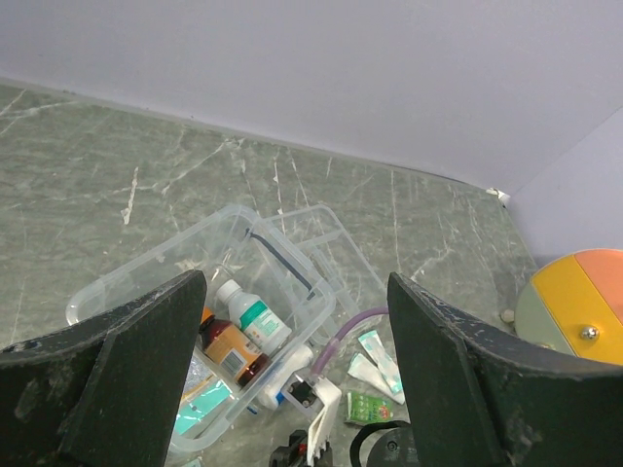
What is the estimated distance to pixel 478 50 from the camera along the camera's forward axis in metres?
0.637

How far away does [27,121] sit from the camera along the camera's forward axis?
0.529 m

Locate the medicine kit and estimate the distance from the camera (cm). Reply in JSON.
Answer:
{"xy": [146, 263], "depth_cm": 35.4}

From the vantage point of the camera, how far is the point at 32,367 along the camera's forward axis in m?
0.060

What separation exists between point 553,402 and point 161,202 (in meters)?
0.549

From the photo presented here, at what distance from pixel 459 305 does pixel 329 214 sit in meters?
0.280

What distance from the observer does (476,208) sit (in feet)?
2.882

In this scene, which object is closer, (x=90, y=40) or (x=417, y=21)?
(x=90, y=40)

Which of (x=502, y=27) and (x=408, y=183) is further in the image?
(x=408, y=183)

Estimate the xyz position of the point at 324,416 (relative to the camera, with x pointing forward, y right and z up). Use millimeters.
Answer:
(327, 12, -156)

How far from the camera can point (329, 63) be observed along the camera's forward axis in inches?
24.58

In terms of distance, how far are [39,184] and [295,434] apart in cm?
43.6

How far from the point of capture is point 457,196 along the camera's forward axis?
87.5cm

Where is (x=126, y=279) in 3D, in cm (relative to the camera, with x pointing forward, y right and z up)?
(34.4, -16.7, -4.0)

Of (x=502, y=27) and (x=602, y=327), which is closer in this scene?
(x=602, y=327)

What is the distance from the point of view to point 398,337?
0.437 feet

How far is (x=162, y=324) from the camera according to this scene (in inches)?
4.40

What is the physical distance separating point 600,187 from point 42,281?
0.999m
